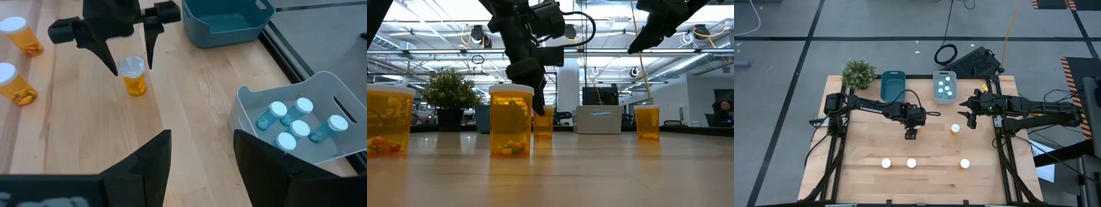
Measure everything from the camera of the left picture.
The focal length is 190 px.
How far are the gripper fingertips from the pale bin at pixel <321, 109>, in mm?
Roughly 349 mm.
